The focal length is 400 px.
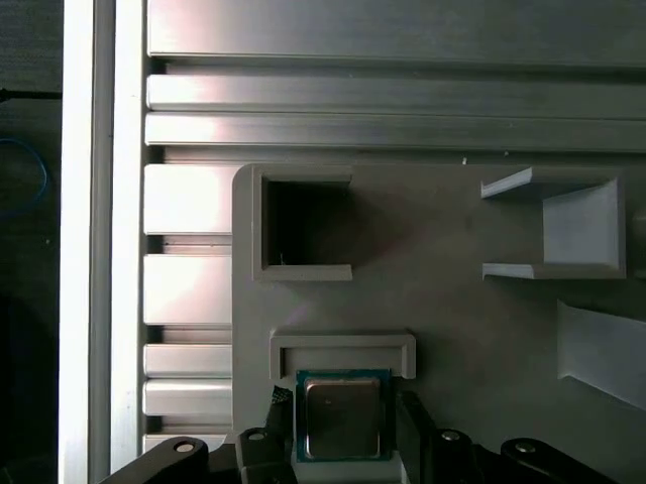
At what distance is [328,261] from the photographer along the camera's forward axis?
17.0 centimetres

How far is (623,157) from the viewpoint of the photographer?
18.2 cm

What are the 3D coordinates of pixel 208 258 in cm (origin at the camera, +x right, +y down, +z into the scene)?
(-5.1, 0.5, 17.5)

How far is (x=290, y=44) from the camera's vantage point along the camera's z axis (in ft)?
0.58

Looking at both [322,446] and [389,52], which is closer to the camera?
[322,446]

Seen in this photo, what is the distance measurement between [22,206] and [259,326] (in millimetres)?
1144

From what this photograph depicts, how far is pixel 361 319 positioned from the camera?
170 mm

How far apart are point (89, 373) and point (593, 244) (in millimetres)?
211

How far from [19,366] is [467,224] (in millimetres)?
1225

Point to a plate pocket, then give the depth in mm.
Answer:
(343, 348), 160 mm

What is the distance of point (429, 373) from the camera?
171mm

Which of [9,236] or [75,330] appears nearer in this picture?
[75,330]

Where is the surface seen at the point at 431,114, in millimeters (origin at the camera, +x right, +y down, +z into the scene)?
(49, -60, 180)

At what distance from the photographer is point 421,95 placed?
0.18 m

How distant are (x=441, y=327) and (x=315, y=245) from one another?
0.212 ft

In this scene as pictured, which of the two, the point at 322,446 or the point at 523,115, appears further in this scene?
the point at 523,115

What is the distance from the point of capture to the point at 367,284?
0.559 feet

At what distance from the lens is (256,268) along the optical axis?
0.13m
